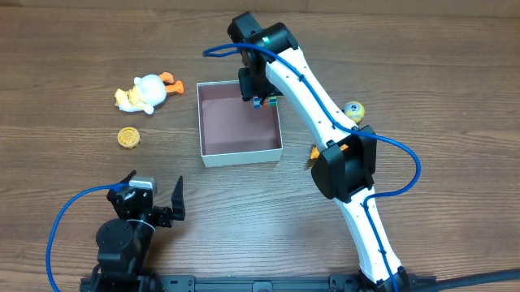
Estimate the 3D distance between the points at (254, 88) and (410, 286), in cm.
49.9
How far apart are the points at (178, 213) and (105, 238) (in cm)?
17.1
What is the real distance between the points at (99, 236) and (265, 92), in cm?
42.5
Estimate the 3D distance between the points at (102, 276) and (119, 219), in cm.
10.8
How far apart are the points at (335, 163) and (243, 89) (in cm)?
32.1
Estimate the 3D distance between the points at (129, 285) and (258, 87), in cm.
44.0
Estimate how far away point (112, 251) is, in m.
0.57
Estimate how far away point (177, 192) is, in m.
0.72
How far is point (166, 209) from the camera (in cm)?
69.1
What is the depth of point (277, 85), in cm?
63.5
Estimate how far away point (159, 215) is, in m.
0.70
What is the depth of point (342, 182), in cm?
59.4
